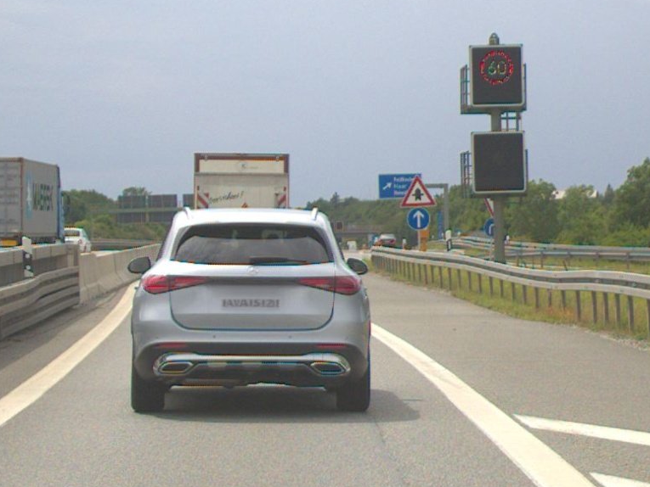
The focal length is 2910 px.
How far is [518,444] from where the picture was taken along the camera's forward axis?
2003cm

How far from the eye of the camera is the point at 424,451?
1969 centimetres

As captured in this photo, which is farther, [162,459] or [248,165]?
[248,165]

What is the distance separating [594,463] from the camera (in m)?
18.7

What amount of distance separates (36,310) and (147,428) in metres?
13.6

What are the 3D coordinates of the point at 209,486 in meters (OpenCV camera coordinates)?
(-0.68, 1.42, 17.09)

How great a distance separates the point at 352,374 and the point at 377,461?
8.80 feet

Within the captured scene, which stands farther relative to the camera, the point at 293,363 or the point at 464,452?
the point at 293,363

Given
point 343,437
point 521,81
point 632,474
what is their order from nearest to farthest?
1. point 632,474
2. point 343,437
3. point 521,81

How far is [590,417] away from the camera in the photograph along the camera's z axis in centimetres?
2336

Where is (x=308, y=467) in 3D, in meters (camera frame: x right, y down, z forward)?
(-0.10, 1.42, 18.53)

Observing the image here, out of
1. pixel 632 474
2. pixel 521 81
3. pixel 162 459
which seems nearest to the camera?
pixel 632 474

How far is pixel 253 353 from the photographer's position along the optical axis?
70.4ft

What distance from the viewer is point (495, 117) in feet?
257

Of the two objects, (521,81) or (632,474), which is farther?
(521,81)

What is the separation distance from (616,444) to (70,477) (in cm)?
423

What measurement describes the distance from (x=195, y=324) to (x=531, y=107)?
2171 inches

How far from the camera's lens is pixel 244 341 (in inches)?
847

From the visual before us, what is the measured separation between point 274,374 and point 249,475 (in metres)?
3.69

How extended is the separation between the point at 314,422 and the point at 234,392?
133 centimetres

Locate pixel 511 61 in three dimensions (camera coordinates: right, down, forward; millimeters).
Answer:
(4872, -4735, 76177)

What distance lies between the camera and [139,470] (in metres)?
18.3

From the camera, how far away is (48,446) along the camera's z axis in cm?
1996
